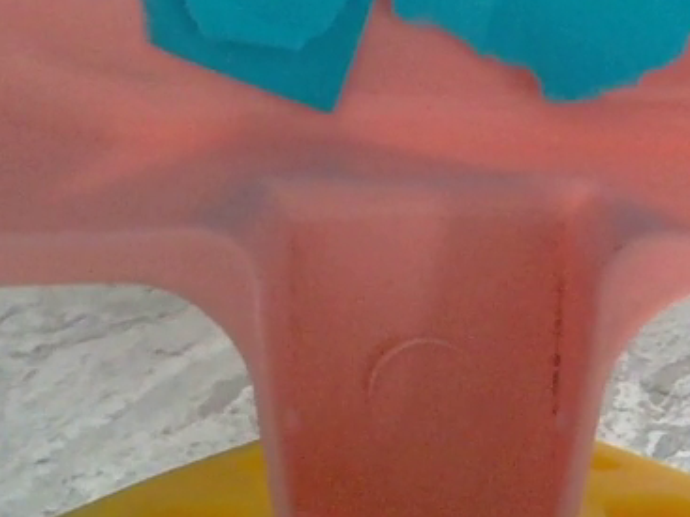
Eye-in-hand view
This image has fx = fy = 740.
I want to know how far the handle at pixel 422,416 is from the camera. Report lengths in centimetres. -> Around 5.9cm
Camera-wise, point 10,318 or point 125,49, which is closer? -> Point 125,49
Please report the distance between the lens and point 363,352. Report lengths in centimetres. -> Around 5.8cm
